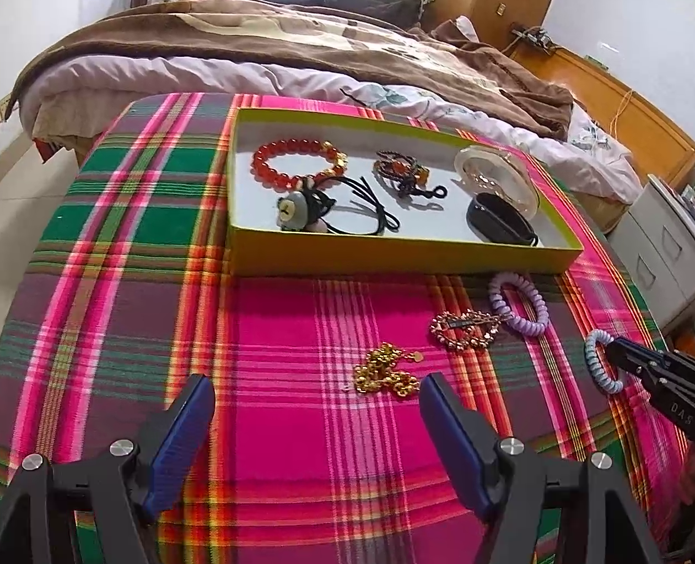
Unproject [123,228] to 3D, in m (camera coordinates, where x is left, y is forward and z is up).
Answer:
(0.136, 0.172, 0.034)

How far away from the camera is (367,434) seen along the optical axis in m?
0.139

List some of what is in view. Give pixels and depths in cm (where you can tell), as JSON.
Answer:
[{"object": "rhinestone clip", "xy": [467, 329], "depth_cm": 19.1}, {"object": "gold chain", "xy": [387, 373]}, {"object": "red bead bracelet", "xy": [296, 164]}]

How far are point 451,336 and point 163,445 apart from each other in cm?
15.8

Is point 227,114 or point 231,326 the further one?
point 227,114

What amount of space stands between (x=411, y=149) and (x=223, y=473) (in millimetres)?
299

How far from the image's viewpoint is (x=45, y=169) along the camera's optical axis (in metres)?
0.837

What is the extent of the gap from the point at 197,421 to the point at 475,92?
44.00 inches

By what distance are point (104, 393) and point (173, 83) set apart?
1.947 ft

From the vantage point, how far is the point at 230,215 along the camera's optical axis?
154 mm

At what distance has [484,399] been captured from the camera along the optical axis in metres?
0.166

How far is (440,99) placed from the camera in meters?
0.666

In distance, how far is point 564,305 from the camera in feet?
0.784

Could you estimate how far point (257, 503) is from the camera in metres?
0.108

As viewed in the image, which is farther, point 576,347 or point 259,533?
point 576,347

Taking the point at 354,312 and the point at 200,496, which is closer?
the point at 200,496

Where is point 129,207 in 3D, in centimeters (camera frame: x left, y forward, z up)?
(14.1, 18.3, 4.9)

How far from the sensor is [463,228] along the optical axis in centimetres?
25.4
